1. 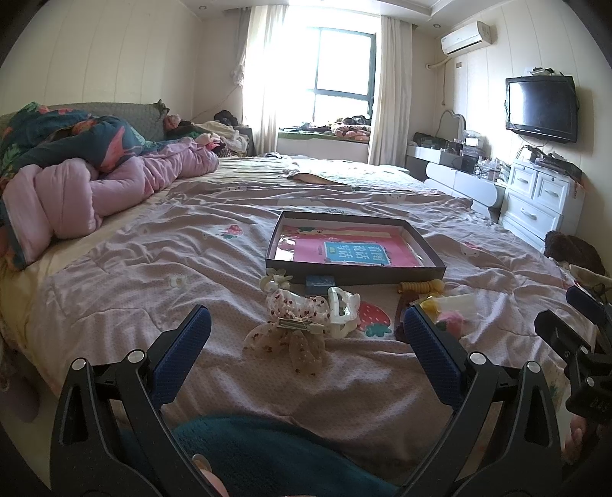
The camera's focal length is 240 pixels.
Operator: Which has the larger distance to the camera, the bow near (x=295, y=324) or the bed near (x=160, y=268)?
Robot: The bed.
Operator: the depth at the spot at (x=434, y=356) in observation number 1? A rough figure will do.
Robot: 7 centimetres.
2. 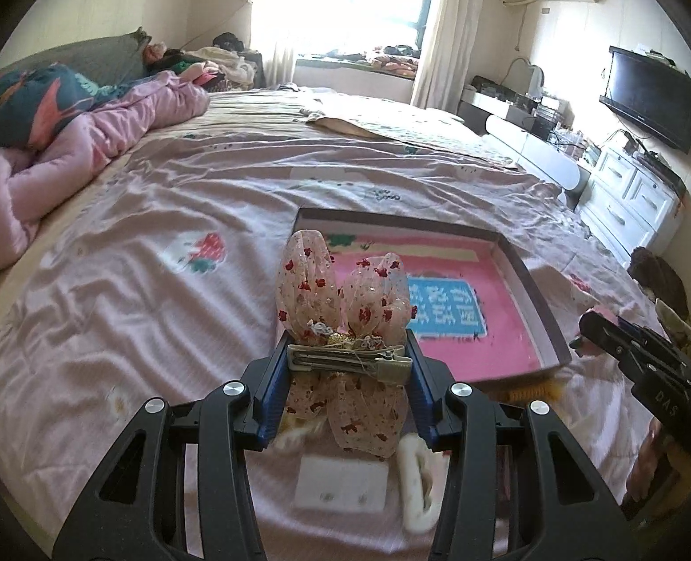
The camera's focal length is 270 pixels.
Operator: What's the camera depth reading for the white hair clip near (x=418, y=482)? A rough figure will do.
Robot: 14 centimetres.
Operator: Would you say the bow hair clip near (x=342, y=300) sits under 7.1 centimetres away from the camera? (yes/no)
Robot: No.
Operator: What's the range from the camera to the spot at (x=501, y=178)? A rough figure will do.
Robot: 62 centimetres.
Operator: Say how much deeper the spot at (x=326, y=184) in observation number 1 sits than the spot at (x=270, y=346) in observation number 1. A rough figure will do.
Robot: 79 centimetres.
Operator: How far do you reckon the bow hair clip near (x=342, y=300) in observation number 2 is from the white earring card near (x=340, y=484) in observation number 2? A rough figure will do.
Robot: 14 centimetres.
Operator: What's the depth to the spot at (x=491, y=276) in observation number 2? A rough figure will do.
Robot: 34 centimetres.
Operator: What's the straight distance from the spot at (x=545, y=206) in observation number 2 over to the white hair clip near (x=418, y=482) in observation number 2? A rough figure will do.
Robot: 73 centimetres.
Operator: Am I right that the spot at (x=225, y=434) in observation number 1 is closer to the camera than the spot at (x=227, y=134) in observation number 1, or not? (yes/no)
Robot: Yes.
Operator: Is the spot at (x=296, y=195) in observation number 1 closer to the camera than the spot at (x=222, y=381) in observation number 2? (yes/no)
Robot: No.
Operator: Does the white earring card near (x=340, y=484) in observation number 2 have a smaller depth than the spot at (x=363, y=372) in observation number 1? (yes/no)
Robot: Yes.
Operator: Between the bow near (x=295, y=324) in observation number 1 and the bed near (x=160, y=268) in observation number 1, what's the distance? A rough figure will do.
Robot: 26 centimetres.
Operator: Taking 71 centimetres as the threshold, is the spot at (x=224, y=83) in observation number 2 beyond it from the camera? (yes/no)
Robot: Yes.
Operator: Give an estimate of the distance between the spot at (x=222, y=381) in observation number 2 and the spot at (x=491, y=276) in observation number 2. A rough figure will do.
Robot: 35 centimetres.
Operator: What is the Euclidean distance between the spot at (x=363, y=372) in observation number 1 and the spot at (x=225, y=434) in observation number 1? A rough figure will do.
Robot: 14 centimetres.
